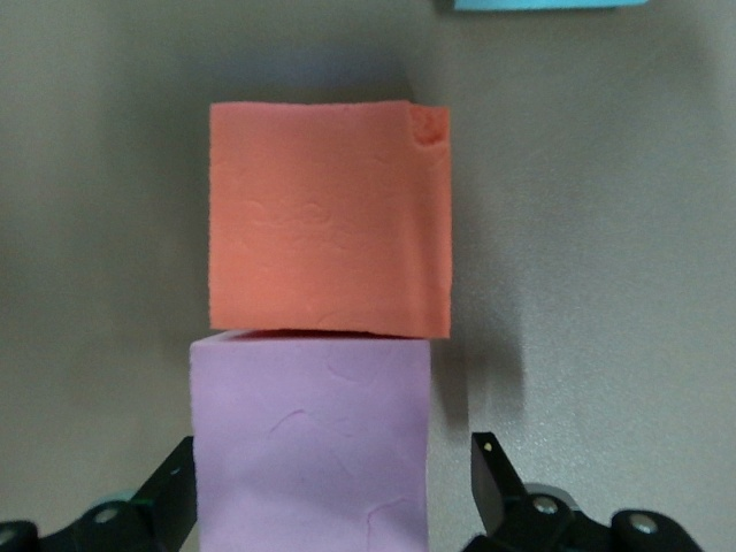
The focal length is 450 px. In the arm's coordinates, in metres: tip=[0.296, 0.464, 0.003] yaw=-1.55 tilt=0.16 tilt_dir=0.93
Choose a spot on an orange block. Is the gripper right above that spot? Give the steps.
Orange block: at (329, 219)
Where the gripper would land: (341, 439)
Gap right in the image ≈ 0.007 m (measured in the arm's xy plane; from this camera angle, the point appears left of the landing spot)
Gap up in the image ≈ 0.075 m
Image right, in the arm's axes = (cos(yaw), sin(yaw)) = (cos(-1.55), sin(-1.55)) = (0.021, -1.000)
Image up, in the arm's axes = (-sin(yaw), cos(yaw)) = (1.000, 0.021)
Move = gap right × image right + gap up × image up = 0.007 × (0.021, -1.000) + 0.075 × (1.000, 0.021) = (0.075, -0.005) m
Goal = tip + move = (0.296, 0.464) + (0.075, -0.005) = (0.371, 0.459) m
Length of the move = √(0.075² + (-0.005)²) = 0.075 m
Lined up (within 0.02 m)? 0.075 ≥ 0.02, so no
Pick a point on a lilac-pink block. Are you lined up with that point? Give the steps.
Lilac-pink block: at (312, 447)
Where the gripper would land: (341, 439)
Gap right in the image ≈ 0.002 m
Gap up in the image ≈ 0.017 m
Image right, in the arm's axes = (cos(yaw), sin(yaw)) = (cos(-1.55), sin(-1.55)) = (0.021, -1.000)
Image up, in the arm's axes = (-sin(yaw), cos(yaw)) = (1.000, 0.021)
Move = gap right × image right + gap up × image up = 0.002 × (0.021, -1.000) + 0.017 × (1.000, 0.021) = (0.017, -0.002) m
Goal = tip + move = (0.296, 0.464) + (0.017, -0.002) = (0.313, 0.462) m
Length of the move = √(0.017² + (-0.002)²) = 0.017 m
Lined up (within 0.02 m)? 0.017 < 0.02, so yes
